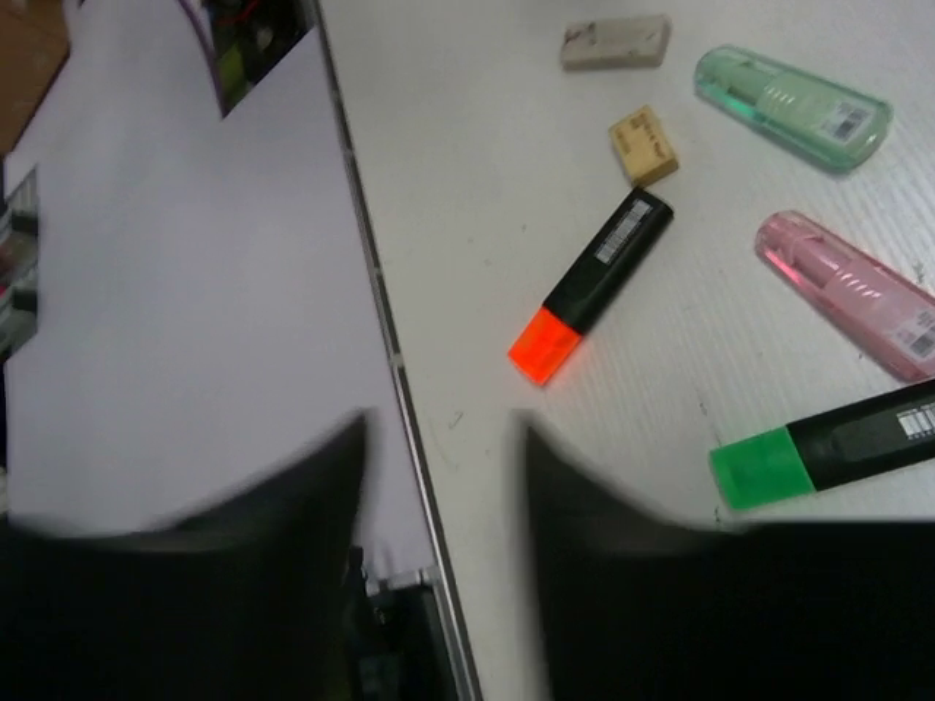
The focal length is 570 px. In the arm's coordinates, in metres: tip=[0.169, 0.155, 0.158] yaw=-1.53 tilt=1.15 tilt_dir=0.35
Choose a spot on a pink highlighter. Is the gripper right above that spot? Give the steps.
Pink highlighter: pixel (878, 307)
Spot straight below the gripper: (628, 438)
Error right in the image ~ 0.102 m
Error up in the image ~ 0.046 m
Image right, in the arm's axes = (cos(yaw), sin(yaw)) = (cos(-1.53), sin(-1.53)) = (0.041, -0.999)
Image up, in the arm's axes = (-sin(yaw), cos(yaw)) = (0.999, 0.041)
Move = error right * image right + error up * image up = 0.102 * (0.041, -0.999) + 0.046 * (0.999, 0.041) = (0.050, -0.100) m
Goal = tip + move = (0.169, 0.155) + (0.050, -0.100) = (0.219, 0.055) m
Distance to move = sqrt(0.050**2 + (-0.100)**2) = 0.112 m
Lined up (within 0.02 m)? 0.112 >= 0.02, so no
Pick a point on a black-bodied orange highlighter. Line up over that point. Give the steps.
Black-bodied orange highlighter: pixel (573, 307)
Spot straight below the gripper: (628, 438)
Error right in the image ~ -0.018 m
Error up in the image ~ 0.062 m
Image right, in the arm's axes = (cos(yaw), sin(yaw)) = (cos(-1.53), sin(-1.53)) = (0.041, -0.999)
Image up, in the arm's axes = (-sin(yaw), cos(yaw)) = (0.999, 0.041)
Move = error right * image right + error up * image up = -0.018 * (0.041, -0.999) + 0.062 * (0.999, 0.041) = (0.061, 0.021) m
Goal = tip + move = (0.169, 0.155) + (0.061, 0.021) = (0.230, 0.176) m
Distance to move = sqrt(0.061**2 + 0.021**2) = 0.065 m
Already lined up (within 0.02 m)? 0.065 >= 0.02, so no
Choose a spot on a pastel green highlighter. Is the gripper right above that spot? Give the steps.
Pastel green highlighter: pixel (826, 120)
Spot straight below the gripper: (628, 438)
Error right in the image ~ 0.092 m
Error up in the image ~ 0.124 m
Image right, in the arm's axes = (cos(yaw), sin(yaw)) = (cos(-1.53), sin(-1.53)) = (0.041, -0.999)
Image up, in the arm's axes = (-sin(yaw), cos(yaw)) = (0.999, 0.041)
Move = error right * image right + error up * image up = 0.092 * (0.041, -0.999) + 0.124 * (0.999, 0.041) = (0.128, -0.087) m
Goal = tip + move = (0.169, 0.155) + (0.128, -0.087) = (0.297, 0.068) m
Distance to move = sqrt(0.128**2 + (-0.087)**2) = 0.155 m
Lined up (within 0.02 m)? 0.155 >= 0.02, so no
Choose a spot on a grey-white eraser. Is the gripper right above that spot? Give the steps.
Grey-white eraser: pixel (634, 43)
Spot straight below the gripper: (628, 438)
Error right in the image ~ 0.016 m
Error up in the image ~ 0.195 m
Image right, in the arm's axes = (cos(yaw), sin(yaw)) = (cos(-1.53), sin(-1.53)) = (0.041, -0.999)
Image up, in the arm's axes = (-sin(yaw), cos(yaw)) = (0.999, 0.041)
Move = error right * image right + error up * image up = 0.016 * (0.041, -0.999) + 0.195 * (0.999, 0.041) = (0.195, -0.008) m
Goal = tip + move = (0.169, 0.155) + (0.195, -0.008) = (0.364, 0.147) m
Distance to move = sqrt(0.195**2 + (-0.008)**2) = 0.195 m
Lined up (within 0.02 m)? 0.195 >= 0.02, so no
